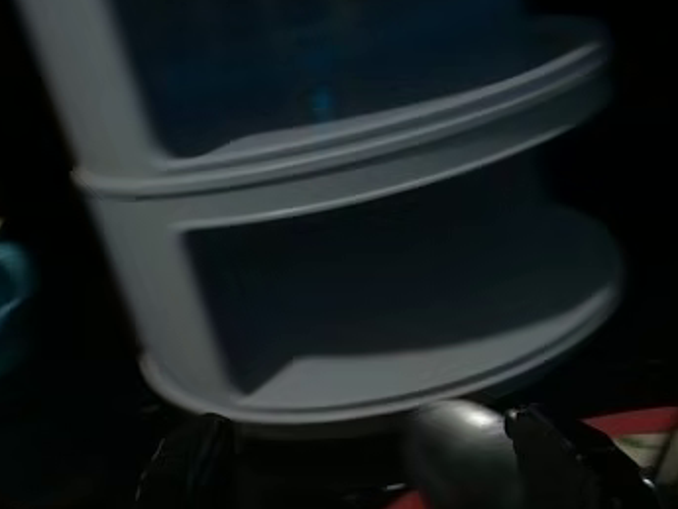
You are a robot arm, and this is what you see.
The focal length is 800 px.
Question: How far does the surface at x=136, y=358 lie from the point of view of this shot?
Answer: 0.422 m from the camera.

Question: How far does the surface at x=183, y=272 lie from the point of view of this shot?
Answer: 0.306 m from the camera.

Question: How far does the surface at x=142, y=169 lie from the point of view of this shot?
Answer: 0.294 m from the camera.

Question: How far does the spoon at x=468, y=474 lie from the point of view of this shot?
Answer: 0.225 m from the camera.

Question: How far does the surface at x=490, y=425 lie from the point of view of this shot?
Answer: 0.237 m from the camera.

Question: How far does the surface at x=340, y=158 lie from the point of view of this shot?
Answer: 0.271 m from the camera.

